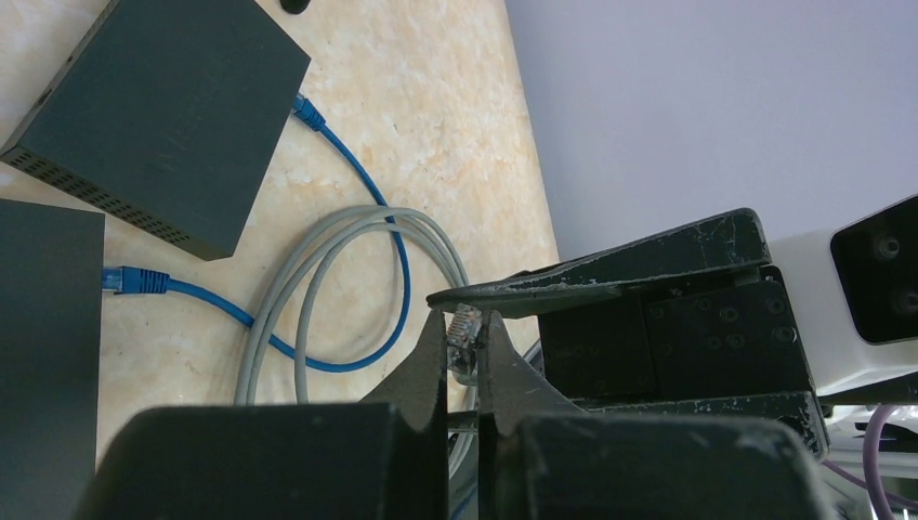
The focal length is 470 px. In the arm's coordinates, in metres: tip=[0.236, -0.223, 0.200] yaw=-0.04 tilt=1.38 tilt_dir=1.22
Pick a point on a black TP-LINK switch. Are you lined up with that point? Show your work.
Black TP-LINK switch: at (147, 132)
Going straight down, the gripper lands at: (162, 360)
Offset right in the picture ≈ -0.043 m
Offset up in the picture ≈ 0.103 m
Picture right, in the arm's axes = (cos(yaw), sin(yaw)) = (cos(-0.04), sin(-0.04)) = (0.999, -0.040)
Picture up, in the arm's axes = (-sin(yaw), cos(yaw)) = (0.040, 0.999)
Move = offset right × picture right + offset up × picture up = -0.043 × (0.999, -0.040) + 0.103 × (0.040, 0.999) = (-0.039, 0.105) m
New position = tip + move = (0.236, -0.223) + (-0.039, 0.105) = (0.197, -0.118) m
Distance to move = √((-0.039)² + 0.105²) = 0.112 m
Lined up (within 0.02 m)? 0.112 ≥ 0.02, so no
